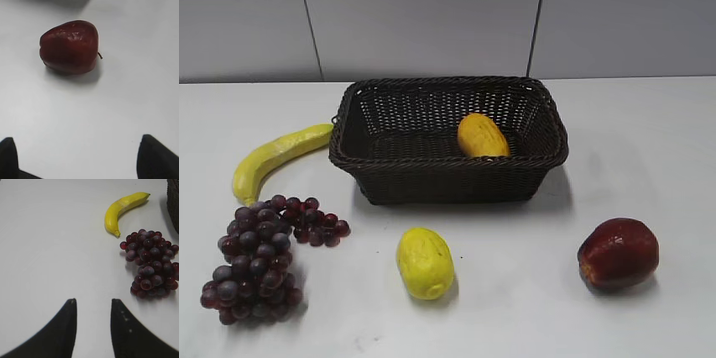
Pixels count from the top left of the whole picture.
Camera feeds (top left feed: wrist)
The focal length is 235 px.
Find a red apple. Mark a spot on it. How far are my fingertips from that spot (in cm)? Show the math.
Where the fingertips would meet: at (79, 156), depth ≈ 12.1 cm
Red apple: at (69, 46), depth ≈ 29.5 cm
Forward = object depth - fingertip depth = 29.5 - 12.1 = 17.4 cm
Right of the fingertips ≈ -1.5 cm
Down from the fingertips ≈ -10.0 cm
Total distance = √(forward² + right² + down²) = √(17.4² + (-1.5)² + (-10.0)²) = 20.1 cm
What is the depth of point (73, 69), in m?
0.315
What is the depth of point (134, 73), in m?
0.357
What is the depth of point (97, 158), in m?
0.310
